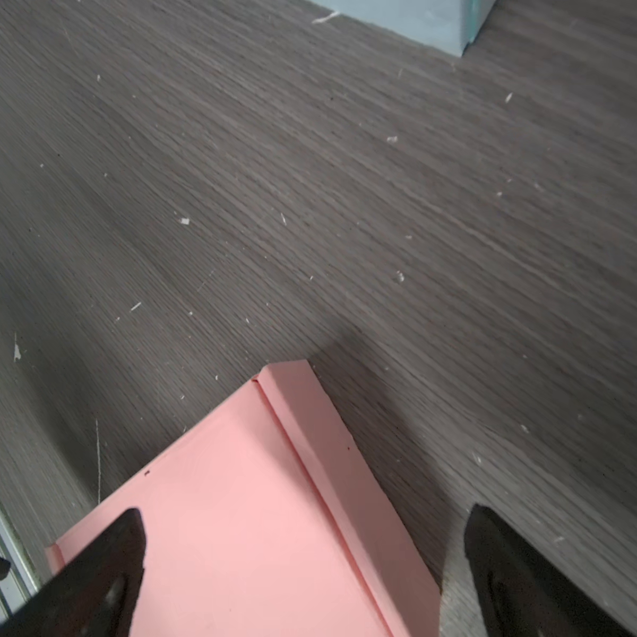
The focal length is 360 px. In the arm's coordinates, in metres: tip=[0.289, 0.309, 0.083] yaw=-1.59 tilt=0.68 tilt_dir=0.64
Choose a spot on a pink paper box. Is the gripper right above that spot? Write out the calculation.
Pink paper box: at (283, 551)
Going straight down, the gripper lands at: (341, 486)
Error right in the image ≈ -0.021 m
Error up in the image ≈ -0.022 m
Image right, in the arm's axes = (cos(yaw), sin(yaw)) = (cos(-1.59), sin(-1.59)) = (-0.019, -1.000)
Image up, in the arm's axes = (-sin(yaw), cos(yaw)) = (1.000, -0.019)
Move = error right * image right + error up * image up = -0.021 * (-0.019, -1.000) + (-0.022) * (1.000, -0.019) = (-0.022, 0.021) m
Goal = tip + move = (0.289, 0.309) + (-0.022, 0.021) = (0.267, 0.330) m
Distance to move = sqrt((-0.022)^2 + 0.021^2) = 0.030 m
Lined up (within 0.02 m)? 0.030 >= 0.02, so no
